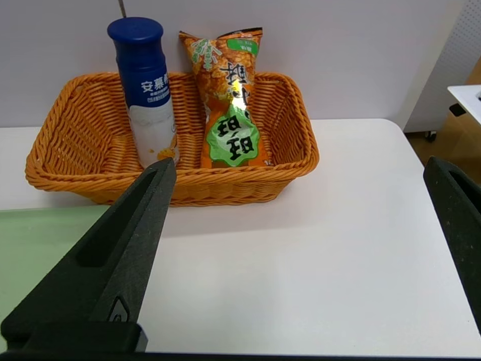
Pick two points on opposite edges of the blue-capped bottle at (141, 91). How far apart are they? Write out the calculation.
Physical span ≈ 4.5 cm
Opposite edges: (125, 95), (169, 85)
Span in pixels = √((169 - 125)² + (95 - 85)²) = 45 px
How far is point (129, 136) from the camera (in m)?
0.461
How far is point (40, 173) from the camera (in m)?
0.305
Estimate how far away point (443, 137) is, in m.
1.767
